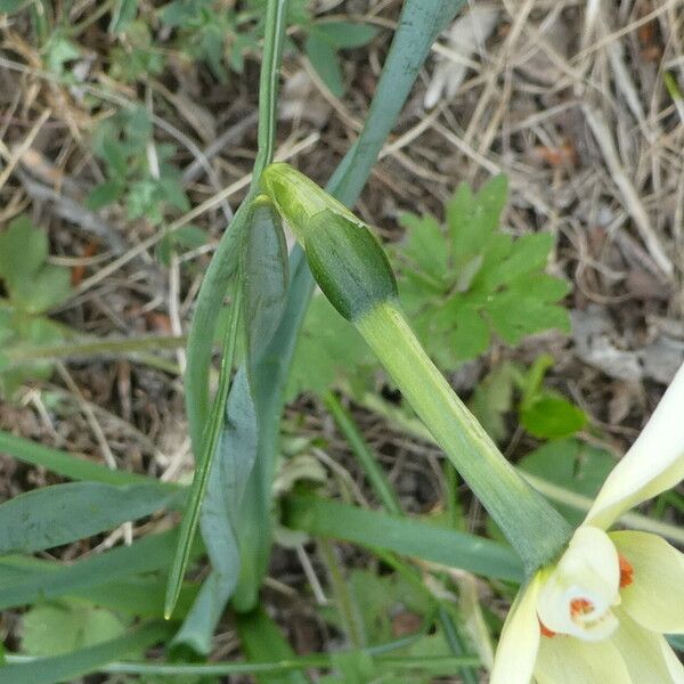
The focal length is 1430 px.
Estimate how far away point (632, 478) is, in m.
0.135
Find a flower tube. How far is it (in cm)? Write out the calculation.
Location: (409, 361)
Edge pixels: (276, 163), (550, 560)
Apparent span = √((550 − 276)² + (560 − 163)²) = 482 px
Actual span ≈ 4.8 cm
Depth = focal length × actual span / apparent span = 1430 × 4.8 / 482 = 14.2 cm
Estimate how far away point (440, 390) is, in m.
0.139
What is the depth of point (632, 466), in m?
0.136
